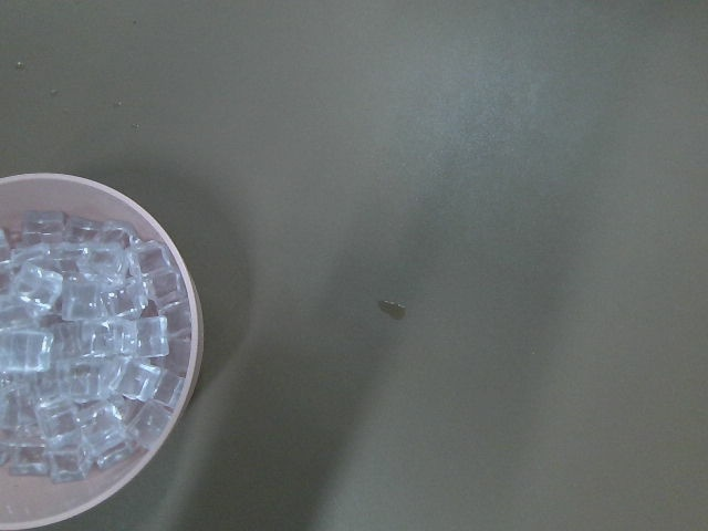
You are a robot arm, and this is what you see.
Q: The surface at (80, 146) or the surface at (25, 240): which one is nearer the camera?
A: the surface at (25, 240)
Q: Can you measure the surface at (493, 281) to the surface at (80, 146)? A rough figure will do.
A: 14 inches
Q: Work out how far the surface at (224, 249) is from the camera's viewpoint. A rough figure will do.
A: 16 inches
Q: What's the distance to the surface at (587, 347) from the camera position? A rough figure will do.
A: 15 inches
